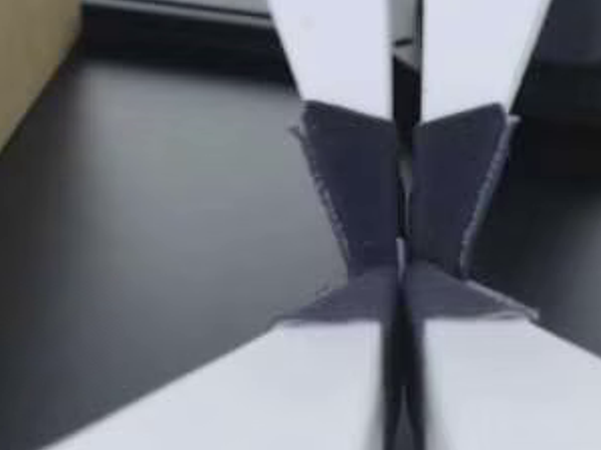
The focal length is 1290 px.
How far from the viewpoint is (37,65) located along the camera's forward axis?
591 millimetres

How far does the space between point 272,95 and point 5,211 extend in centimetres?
14.3

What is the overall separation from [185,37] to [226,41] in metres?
0.020

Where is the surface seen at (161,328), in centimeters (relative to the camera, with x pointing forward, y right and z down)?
(47.8, -5.1, 3.8)

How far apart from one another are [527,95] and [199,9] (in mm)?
172

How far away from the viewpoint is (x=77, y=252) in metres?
0.512

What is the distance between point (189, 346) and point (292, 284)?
0.170 ft

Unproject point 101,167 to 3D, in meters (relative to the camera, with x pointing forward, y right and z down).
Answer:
(0.558, -0.084, -0.024)

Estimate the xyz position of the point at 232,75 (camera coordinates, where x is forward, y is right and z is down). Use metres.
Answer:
(0.623, -0.033, -0.072)

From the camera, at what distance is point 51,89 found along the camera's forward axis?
60.5 cm

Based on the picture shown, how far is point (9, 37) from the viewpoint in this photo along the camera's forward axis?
0.549 m

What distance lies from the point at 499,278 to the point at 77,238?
16.8 centimetres

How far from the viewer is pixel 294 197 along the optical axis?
0.544 metres

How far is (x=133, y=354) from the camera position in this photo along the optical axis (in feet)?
1.528

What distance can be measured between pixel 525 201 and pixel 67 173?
195mm

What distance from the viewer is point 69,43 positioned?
0.631m

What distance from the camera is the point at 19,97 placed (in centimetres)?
57.3

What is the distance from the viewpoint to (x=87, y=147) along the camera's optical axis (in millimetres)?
569
